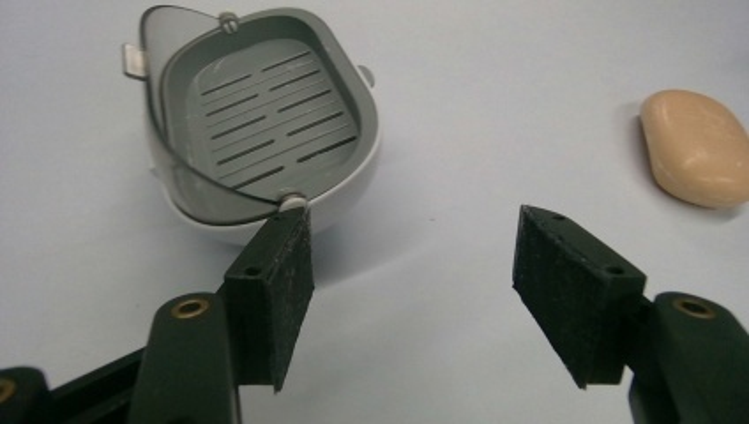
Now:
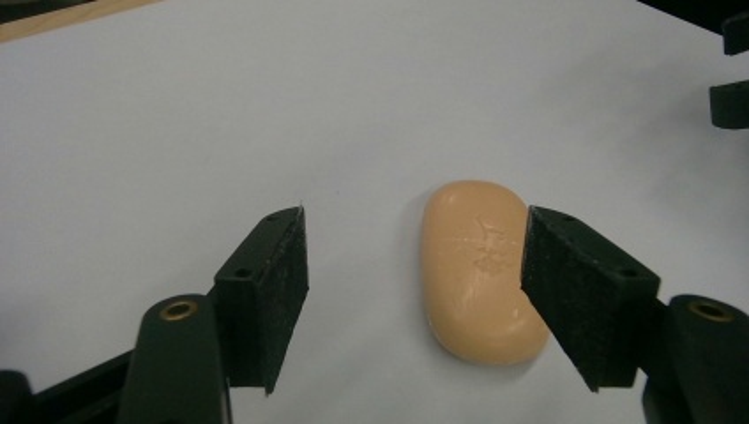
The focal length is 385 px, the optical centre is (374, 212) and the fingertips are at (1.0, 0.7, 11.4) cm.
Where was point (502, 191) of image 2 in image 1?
[712, 101]
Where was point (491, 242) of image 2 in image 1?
[714, 123]
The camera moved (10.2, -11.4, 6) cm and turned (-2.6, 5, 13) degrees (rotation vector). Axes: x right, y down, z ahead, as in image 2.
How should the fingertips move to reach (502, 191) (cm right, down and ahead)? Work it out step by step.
In image 1: (712, 101)
Lens distortion: small
With the camera's turn undone = (712, 101) rotated by (2.6, -5, -13) degrees = (629, 23)
Disparity in y = 23 − 191 = -168 px
Pixels from centre = 23 − 212 = -189 px
Depth = (focal length × move down − pixels from centre × move ahead) ÷ disparity = (385 × (-11.4) − (-189) × 6) ÷ (-168) = (-4389 − (-1134)) ÷ (-168) = -3255 ÷ (-168) = 19.4 cm
Right of the camera = (x − centre x) × depth ÷ focal length = (502 − 374) × 19.4 ÷ 385 = 6.4 cm
Down from the camera = (y − centre y) × depth ÷ focal length = (191 − 212) × 19.4 ÷ 385 = -1.1 cm
From the fingertips = (right, down, depth) − fingertips = (6.4, -1.1, 19.4) − (1.0, 0.7, 11.4) = (5.4, -1.8, 8.0) cm
Between the fingers? no
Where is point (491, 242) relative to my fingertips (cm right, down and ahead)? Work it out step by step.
In image 1: (714, 123)
Lens distortion: small
With the camera's turn undone = (714, 123) rotated by (2.6, -5, -13) degrees = (635, 44)
Disparity in y = 44 − 242 = -198 px
Pixels from centre = 44 − 212 = -168 px
Depth = (focal length × move down − pixels from centre × move ahead) ÷ disparity = (385 × (-11.4) − (-168) × 6) ÷ (-198) = (-4389 − (-1008)) ÷ (-198) = -3381 ÷ (-198) = 17.1 cm
Right of the camera = (x − centre x) × depth ÷ focal length = (491 − 374) × 17.1 ÷ 385 = 5.2 cm
Down from the camera = (y − centre y) × depth ÷ focal length = (242 − 212) × 17.1 ÷ 385 = 1.3 cm
From the fingertips = (right, down, depth) − fingertips = (5.2, 1.3, 17.1) − (1.0, 0.7, 11.4) = (4.2, 0.6, 5.7) cm
Between the fingers? no
